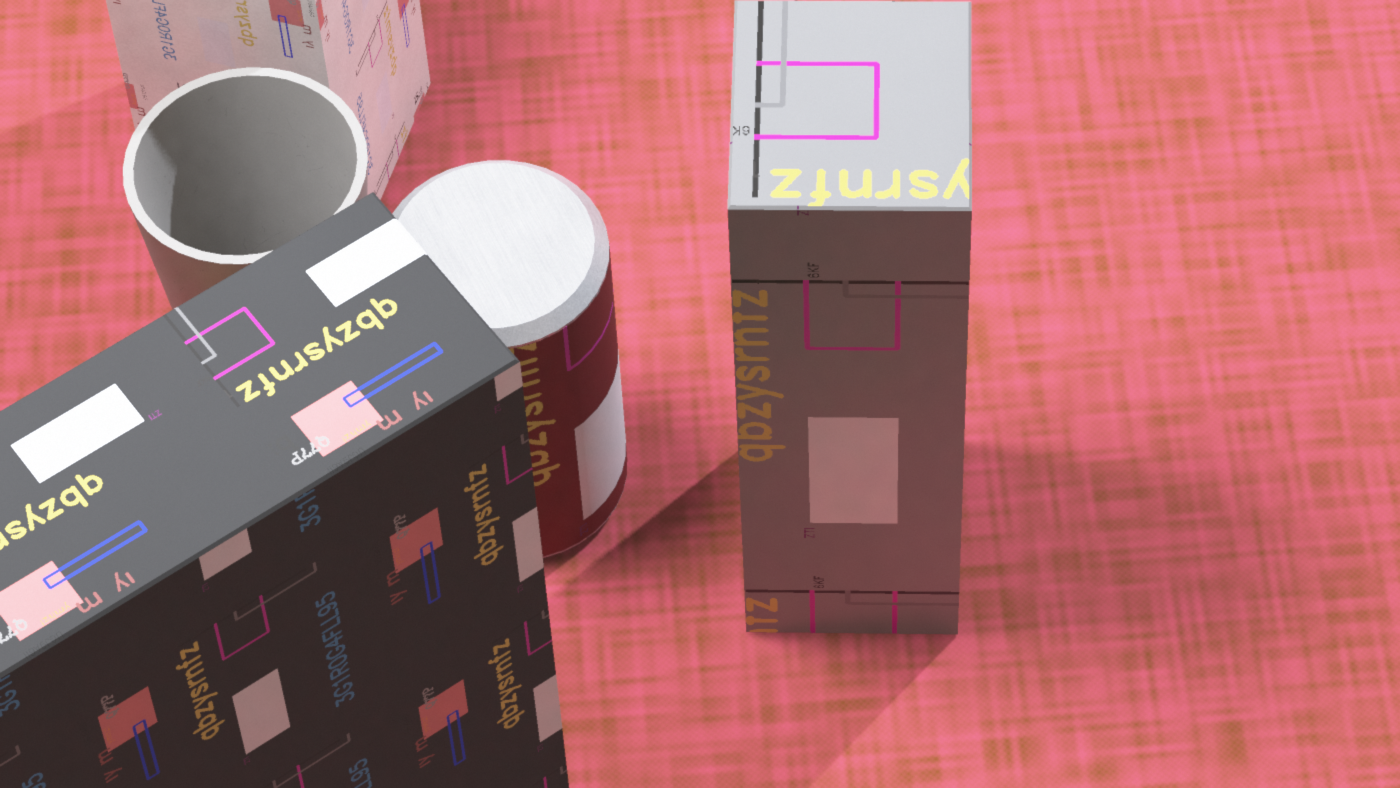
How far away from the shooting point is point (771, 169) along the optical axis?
3.781 ft

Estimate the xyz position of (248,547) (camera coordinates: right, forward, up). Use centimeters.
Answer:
(-10.1, 98.9, -3.4)

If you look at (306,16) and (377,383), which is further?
(306,16)

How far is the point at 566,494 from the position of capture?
4.313ft

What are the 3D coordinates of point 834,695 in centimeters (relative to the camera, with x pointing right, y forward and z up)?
(4.0, 131.3, -9.0)

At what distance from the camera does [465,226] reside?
4.139ft

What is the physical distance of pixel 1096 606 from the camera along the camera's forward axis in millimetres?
1327

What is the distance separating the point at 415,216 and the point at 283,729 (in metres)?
0.246

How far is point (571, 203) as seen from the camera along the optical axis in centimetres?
126.5

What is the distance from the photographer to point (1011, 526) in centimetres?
134.4

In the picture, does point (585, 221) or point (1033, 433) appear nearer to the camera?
point (585, 221)

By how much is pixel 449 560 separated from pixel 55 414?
0.105 metres

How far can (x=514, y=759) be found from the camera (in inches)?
44.96

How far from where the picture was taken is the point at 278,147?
1.331m

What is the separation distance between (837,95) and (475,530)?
0.185 m

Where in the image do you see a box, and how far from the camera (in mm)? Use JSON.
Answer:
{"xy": [851, 310], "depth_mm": 1183}

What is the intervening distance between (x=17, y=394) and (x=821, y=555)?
0.887ft
